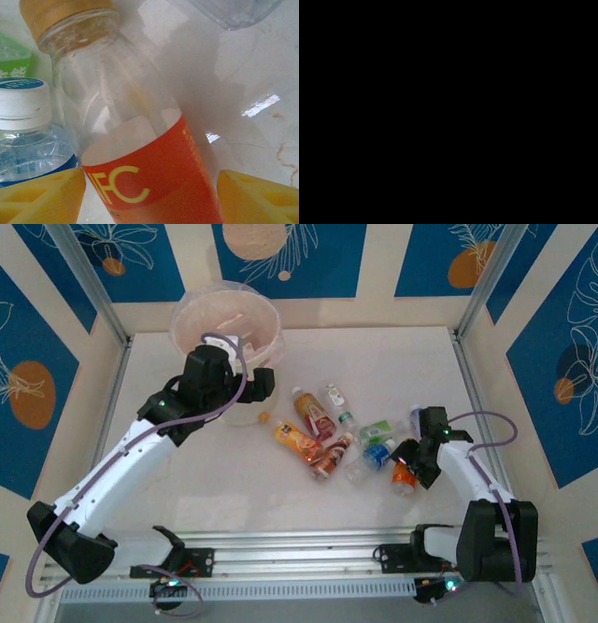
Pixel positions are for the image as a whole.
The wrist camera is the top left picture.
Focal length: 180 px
Prompt: Give the depth of the white-capped bottle at pixel (28, 121) relative to the camera. In cm, please.
Response: 9

Prompt: Roughly how far is the white-capped bottle at pixel (28, 121) from the orange-label bottle at pixel (154, 187) in the actual scene? In cm, please.
Response: 7

Prompt: how far away is the orange-label bottle at pixel (154, 187) from the camera in this shot
In cm, please.
Response: 7

Prompt: quick q: the point at (134, 171) farther from cam than the point at (211, 55)?
Response: no

